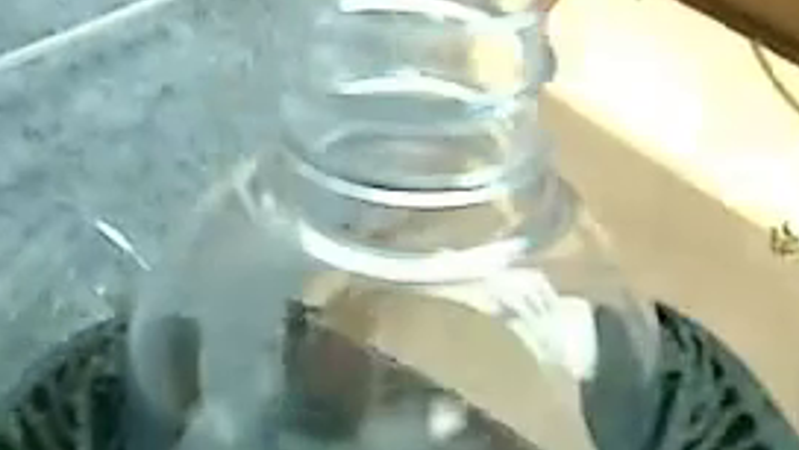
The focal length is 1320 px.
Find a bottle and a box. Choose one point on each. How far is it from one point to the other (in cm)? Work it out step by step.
Bottle: pixel (392, 345), depth ≈ 10.8 cm
Box: pixel (765, 54), depth ≈ 33.7 cm
Difference across the image ≈ 9.3 cm
Depth difference = 33.7 - 10.8 = 22.9 cm
Distance = sqrt(difference across the image^2 + depth difference^2) = sqrt(9.3^2 + 22.9^2) = 24.7 cm
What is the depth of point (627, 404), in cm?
11.1
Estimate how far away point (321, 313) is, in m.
0.109
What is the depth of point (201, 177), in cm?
29.3
